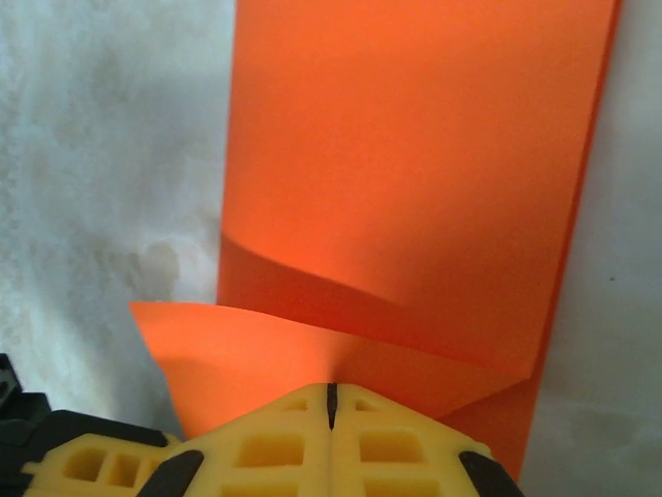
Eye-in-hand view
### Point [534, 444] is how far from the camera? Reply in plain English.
The distance from the camera to point [534, 444] is 7.9 cm.

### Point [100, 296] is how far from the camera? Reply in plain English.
The distance from the camera to point [100, 296] is 19.8 cm.

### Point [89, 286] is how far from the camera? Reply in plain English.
The distance from the camera to point [89, 286] is 20.6 cm.

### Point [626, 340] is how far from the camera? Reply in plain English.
The distance from the camera to point [626, 340] is 6.9 cm.

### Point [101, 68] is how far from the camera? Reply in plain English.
The distance from the camera to point [101, 68] is 18.3 cm.

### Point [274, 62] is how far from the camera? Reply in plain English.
The distance from the camera to point [274, 62] is 11.5 cm.

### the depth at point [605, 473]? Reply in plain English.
By my estimate, point [605, 473] is 7.2 cm from the camera.

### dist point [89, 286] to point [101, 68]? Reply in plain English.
The Euclidean distance from point [89, 286] to point [101, 68] measures 10.5 cm.

